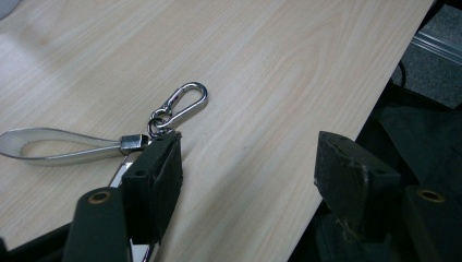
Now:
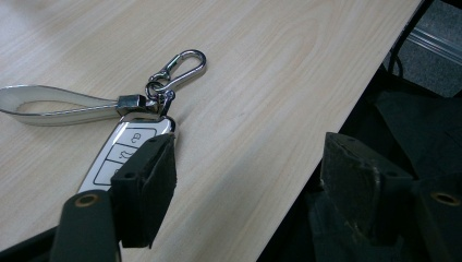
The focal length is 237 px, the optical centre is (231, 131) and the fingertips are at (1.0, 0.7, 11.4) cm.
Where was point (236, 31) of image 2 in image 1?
[237, 60]
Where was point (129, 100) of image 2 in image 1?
[131, 141]
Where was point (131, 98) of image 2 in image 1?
[133, 139]
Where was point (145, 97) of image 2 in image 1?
[147, 136]
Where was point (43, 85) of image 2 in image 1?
[46, 127]
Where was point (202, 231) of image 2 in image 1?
out of view
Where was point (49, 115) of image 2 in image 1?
[53, 158]
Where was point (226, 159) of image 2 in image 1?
[229, 197]
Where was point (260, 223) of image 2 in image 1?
out of view
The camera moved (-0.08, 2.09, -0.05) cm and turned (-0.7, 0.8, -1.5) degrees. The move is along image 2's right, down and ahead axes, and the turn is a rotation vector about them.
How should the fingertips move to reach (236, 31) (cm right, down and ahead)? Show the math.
In image 1: (237, 60)
Lens distortion: small
Without the rotation = (237, 60) rotated by (0.7, -0.8, 1.5) degrees = (236, 57)
Parallax in y = 57 - 31 = 26 px
Pixels from centre = 57 - 131 = -74 px
Depth = (focal length · move down - pixels from centre · move ahead) / parallax = (237 · 2.09 - (-74) · (-0.05)) / 26 = (495.33 - 3.7) / 26 = 491.63 / 26 = 18.9 cm
Right of the camera = (x - centre x) · depth / focal length = (236 - 231) · 18.9 / 237 = 0.4 cm
Down from the camera = (y - centre y) · depth / focal length = (31 - 131) · 18.9 / 237 = -8.0 cm
Offset = (right, down, depth) - fingertips = (0.4, -8.0, 18.9) - (1.0, 0.7, 11.4) = (-0.6, -8.7, 7.5) cm
Between the fingers? no
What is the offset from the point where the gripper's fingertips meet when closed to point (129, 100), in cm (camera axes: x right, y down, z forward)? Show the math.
In image 1: (131, 141)
Lens distortion: small
Without the rotation = (131, 141) rotated by (0.7, -0.8, 1.5) degrees = (127, 135)
Parallax in y = 135 - 100 = 35 px
Pixels from centre = 135 - 131 = 4 px
Depth = (focal length · move down - pixels from centre · move ahead) / parallax = (237 · 2.09 - 4 · (-0.05)) / 35 = (495.33 - (-0.2)) / 35 = 495.53 / 35 = 14.2 cm
Right of the camera = (x - centre x) · depth / focal length = (129 - 231) · 14.2 / 237 = -6.1 cm
Down from the camera = (y - centre y) · depth / focal length = (100 - 131) · 14.2 / 237 = -1.9 cm
Offset = (right, down, depth) - fingertips = (-6.1, -1.9, 14.2) - (1.0, 0.7, 11.4) = (-7.1, -2.6, 2.8) cm
Between the fingers? no
